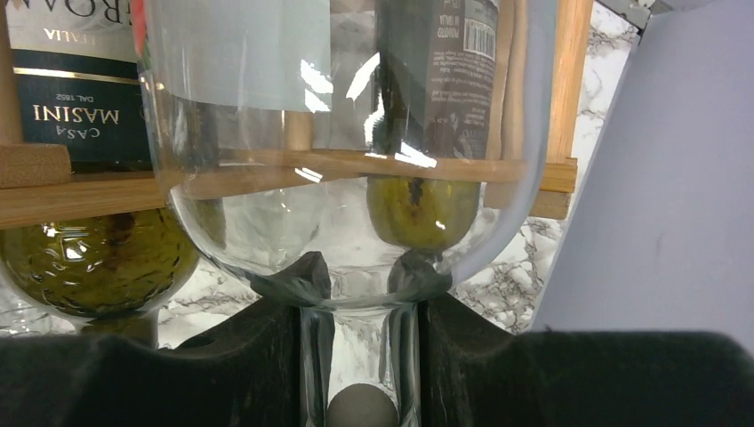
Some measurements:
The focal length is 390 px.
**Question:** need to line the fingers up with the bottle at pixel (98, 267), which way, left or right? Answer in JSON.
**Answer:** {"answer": "left"}

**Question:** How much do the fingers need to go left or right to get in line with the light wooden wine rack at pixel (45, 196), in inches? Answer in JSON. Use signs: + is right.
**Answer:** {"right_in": -2.8}

